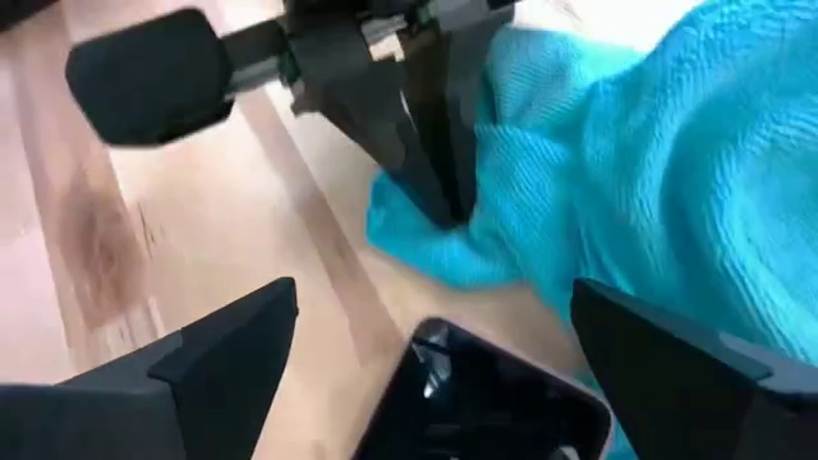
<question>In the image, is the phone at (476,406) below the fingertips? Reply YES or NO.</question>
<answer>YES.</answer>
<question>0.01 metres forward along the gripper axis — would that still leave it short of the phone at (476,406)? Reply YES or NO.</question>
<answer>YES</answer>
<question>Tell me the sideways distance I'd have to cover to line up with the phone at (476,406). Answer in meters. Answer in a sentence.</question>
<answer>Centering the tool tip on the phone at (476,406) calls for a sideways translation of 0.015 metres right.</answer>
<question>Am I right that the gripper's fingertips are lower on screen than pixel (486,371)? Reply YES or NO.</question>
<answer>NO.</answer>
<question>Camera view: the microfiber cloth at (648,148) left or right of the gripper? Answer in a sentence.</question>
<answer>In this image, the microfiber cloth at (648,148) sits on the gripper's right.</answer>
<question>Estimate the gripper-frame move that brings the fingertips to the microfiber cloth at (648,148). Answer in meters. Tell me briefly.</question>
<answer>Shift 0.063 metres right, 0.035 metres up and 0.030 metres forward.</answer>
